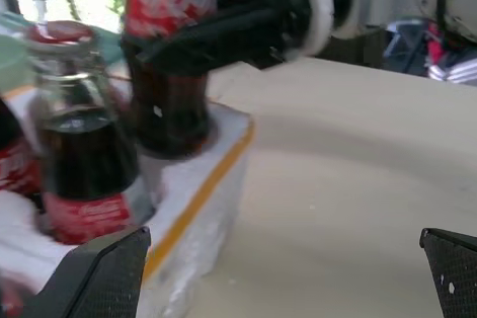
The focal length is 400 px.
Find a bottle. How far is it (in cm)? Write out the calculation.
Pixel: (95, 195)
Endpoints: (41, 140), (120, 115)
Apparent span = √((120 − 41)² + (140 − 115)²) = 83 px
Real span ≈ 3.6 cm
Distance from the camera = focal length × real span ÷ apparent span = 400 × 3.6 ÷ 83 = 17.3 cm
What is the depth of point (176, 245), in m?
0.218
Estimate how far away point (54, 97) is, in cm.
16.8
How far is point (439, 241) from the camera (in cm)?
9.5
